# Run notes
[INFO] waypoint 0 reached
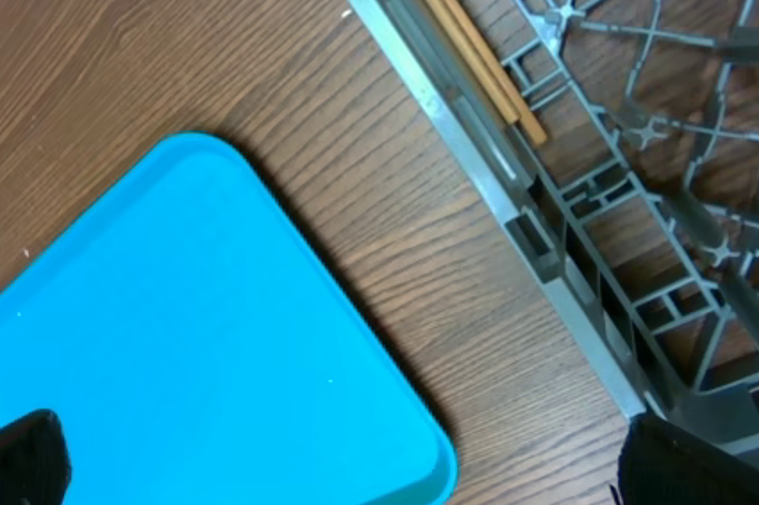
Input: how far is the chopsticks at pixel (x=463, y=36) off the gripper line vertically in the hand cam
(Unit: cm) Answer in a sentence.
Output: Relative to where the jaws point in the wrist view, the chopsticks at pixel (x=463, y=36) is 4.0 cm up.
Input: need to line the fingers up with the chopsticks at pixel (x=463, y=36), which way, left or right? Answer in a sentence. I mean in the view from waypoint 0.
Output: The chopsticks at pixel (x=463, y=36) lies to the gripper's right.
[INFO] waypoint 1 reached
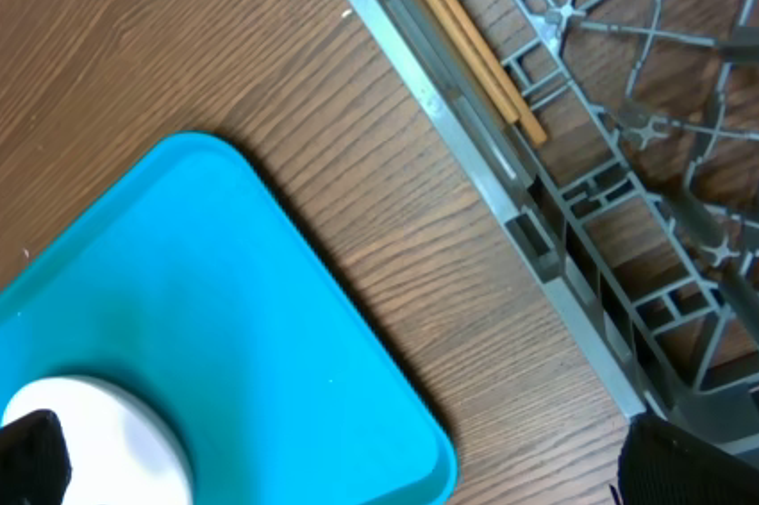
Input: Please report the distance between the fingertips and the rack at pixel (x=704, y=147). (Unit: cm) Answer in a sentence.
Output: From the fingertips, the distance to the rack at pixel (x=704, y=147) comes to 26.5 cm.
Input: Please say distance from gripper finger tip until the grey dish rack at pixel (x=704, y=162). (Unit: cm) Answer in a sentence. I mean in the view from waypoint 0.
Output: The straight-line distance between the gripper tips and the grey dish rack at pixel (x=704, y=162) is 27.0 cm.
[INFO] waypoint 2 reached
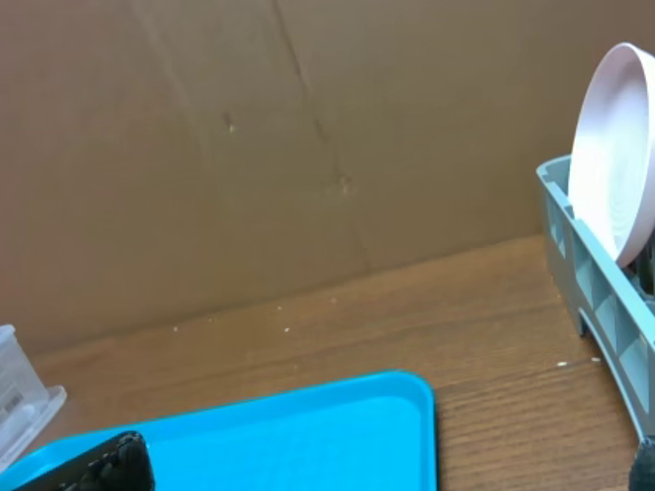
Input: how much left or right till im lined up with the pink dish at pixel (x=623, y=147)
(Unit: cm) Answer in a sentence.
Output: The lateral shift required before the jaws line up with the pink dish at pixel (x=623, y=147) is 19.5 cm right.
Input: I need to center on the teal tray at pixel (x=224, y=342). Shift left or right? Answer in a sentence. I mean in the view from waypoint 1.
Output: Aligning the TCP with the teal tray at pixel (x=224, y=342) requires a shift to the left.
